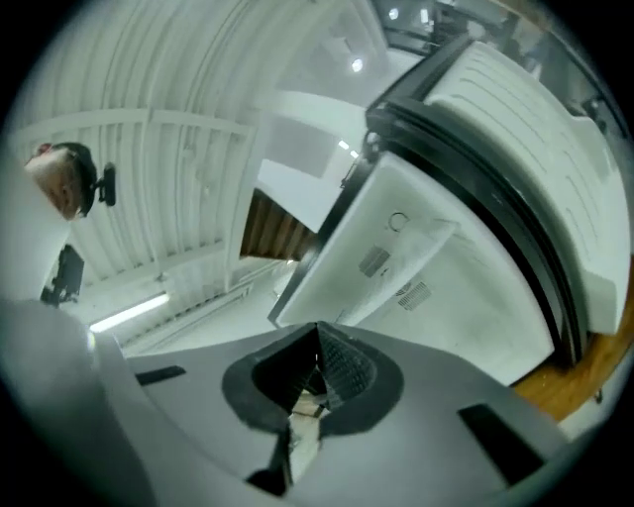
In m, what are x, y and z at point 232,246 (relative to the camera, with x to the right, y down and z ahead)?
(-1.317, -0.105, 2.202)

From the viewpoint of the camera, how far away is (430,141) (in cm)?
8.8

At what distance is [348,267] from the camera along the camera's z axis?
431mm

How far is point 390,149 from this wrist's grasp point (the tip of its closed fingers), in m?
0.195

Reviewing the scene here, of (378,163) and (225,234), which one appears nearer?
(378,163)

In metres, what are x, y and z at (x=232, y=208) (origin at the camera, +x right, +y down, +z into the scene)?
(-1.080, -0.576, 1.767)

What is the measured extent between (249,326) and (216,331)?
71.9 centimetres

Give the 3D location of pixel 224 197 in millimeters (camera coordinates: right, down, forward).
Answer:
(-1227, -744, 1778)

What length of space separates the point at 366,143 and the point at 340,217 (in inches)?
3.75

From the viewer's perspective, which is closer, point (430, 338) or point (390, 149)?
point (390, 149)

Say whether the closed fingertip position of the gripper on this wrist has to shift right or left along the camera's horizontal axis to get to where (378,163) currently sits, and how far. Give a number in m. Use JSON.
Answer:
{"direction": "right", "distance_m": 0.080}

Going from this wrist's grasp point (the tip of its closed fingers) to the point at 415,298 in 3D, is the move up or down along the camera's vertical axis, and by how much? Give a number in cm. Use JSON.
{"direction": "down", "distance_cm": 7.1}

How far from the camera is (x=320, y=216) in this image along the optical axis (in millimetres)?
1539

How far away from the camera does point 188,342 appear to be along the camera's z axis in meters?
2.178

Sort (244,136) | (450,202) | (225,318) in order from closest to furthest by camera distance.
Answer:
(450,202) < (244,136) < (225,318)

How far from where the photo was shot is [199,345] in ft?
7.404

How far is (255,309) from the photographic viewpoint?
3380 millimetres

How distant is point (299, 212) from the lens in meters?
1.537

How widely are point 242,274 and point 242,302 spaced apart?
0.785m

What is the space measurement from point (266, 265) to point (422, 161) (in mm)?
3796

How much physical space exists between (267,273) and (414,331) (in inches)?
159.40

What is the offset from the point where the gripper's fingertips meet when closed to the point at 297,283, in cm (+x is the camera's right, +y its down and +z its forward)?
(-2.5, 0.2, 15.4)

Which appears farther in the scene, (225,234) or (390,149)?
(225,234)

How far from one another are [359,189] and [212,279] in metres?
3.288

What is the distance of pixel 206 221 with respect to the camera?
5.914 feet

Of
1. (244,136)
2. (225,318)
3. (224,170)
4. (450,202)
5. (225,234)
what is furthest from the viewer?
(225,318)

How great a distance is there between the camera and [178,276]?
1.891 metres
